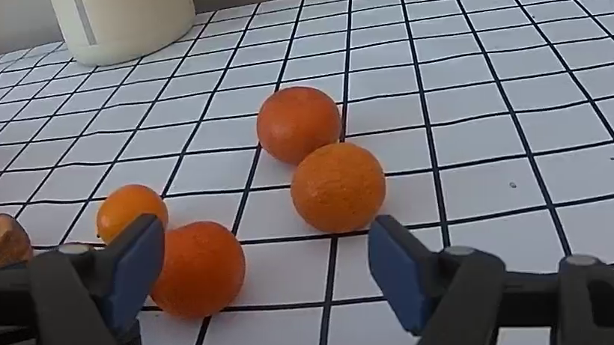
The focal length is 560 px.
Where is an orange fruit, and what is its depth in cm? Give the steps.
Location: (337, 188)
Opposite edges: (292, 200), (384, 177)
Size in pixels = √((384 − 292)² + (200 − 177)²) = 95 px
True size ≈ 3.9 cm
Depth = focal length × true size ÷ size in pixels = 560 × 3.9 ÷ 95 = 23.0 cm
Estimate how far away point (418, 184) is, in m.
0.251
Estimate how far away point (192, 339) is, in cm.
19.7
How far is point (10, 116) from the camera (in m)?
0.453
